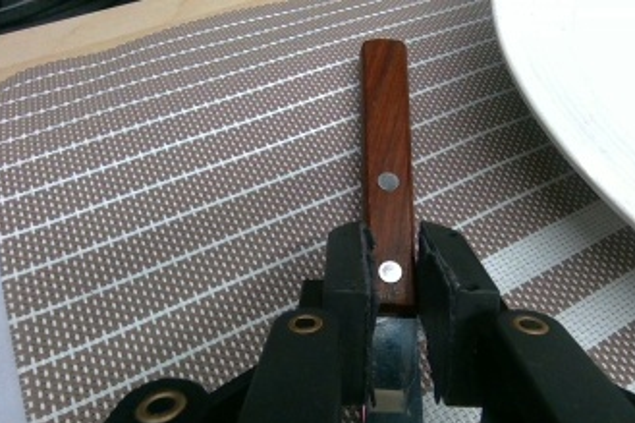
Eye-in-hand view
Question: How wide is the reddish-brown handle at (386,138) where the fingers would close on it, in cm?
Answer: 1.2 cm

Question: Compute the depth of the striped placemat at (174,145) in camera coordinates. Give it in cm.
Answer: 13.1 cm

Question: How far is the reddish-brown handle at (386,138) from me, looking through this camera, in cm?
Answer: 11.6 cm

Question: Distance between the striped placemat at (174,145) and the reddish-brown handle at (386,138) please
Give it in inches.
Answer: 2.6 in

